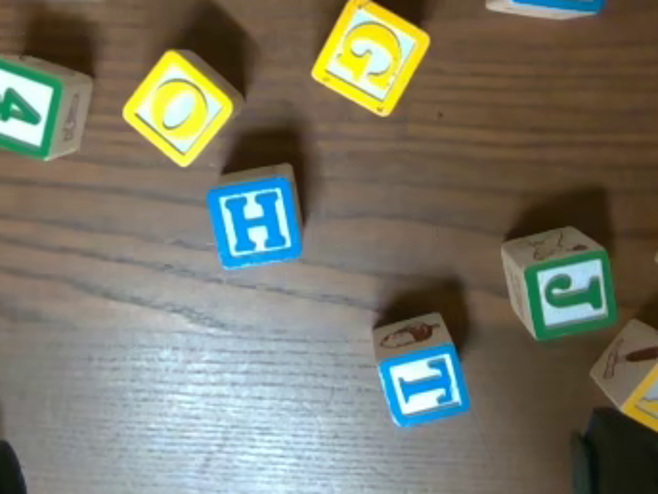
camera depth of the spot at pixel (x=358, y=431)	28 centimeters
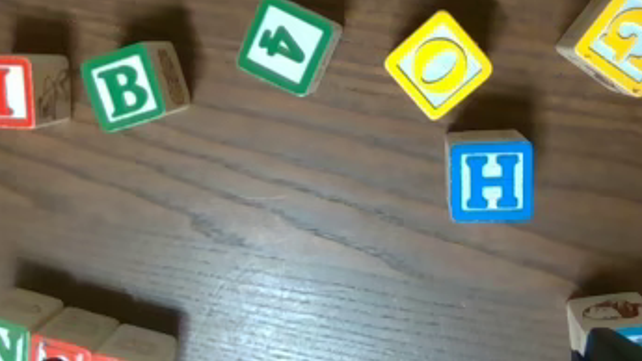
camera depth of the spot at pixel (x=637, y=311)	24 centimeters
